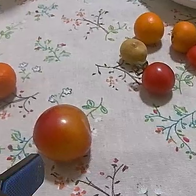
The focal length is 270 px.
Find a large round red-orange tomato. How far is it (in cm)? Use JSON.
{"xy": [62, 132], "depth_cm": 17.1}
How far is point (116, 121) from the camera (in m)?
0.22
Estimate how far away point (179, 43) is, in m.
0.26
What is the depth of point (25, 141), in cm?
20.4
